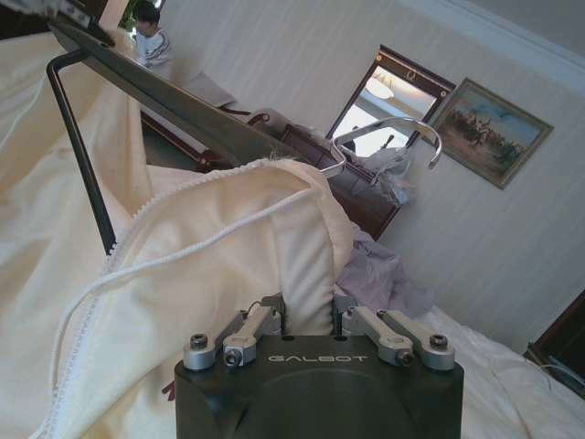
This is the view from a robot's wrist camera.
1. Tell me the distance from the camera to the surface at 520,175. Measure in centimetres.
295 cm
2. Depth of the surface at 369,205 from the viewer, in centimetres?
287 cm
3. What is the distance between the camera and the surface at 292,104, in centimetres?
350 cm
4. i need the depth for the surface at 390,76
Measure in centimetres.
316 cm
5. What's the depth to the surface at 476,124, in centimetres?
301 cm
6. Could you work out the distance between the surface at 467,151 and the surface at 476,124, in centimetres?
23 cm
7. Distance of the surface at 467,151 from the lens, in centimetres?
305 cm
8. How far is the surface at 176,32 from me, looking through this camera, in centimetres?
383 cm
